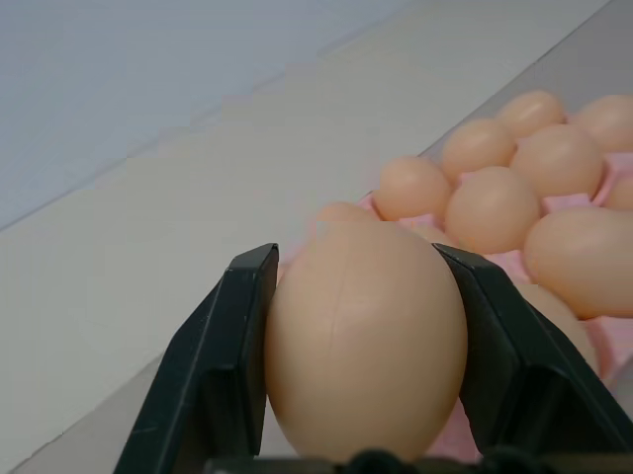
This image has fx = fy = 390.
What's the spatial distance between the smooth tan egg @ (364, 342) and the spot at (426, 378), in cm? 1.3cm
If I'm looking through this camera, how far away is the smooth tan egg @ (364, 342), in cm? 6.7cm
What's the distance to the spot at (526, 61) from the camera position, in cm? 36.3cm
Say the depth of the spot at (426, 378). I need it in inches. 2.7in
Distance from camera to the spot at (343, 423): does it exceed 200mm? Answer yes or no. no
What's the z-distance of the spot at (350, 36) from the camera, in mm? 649mm
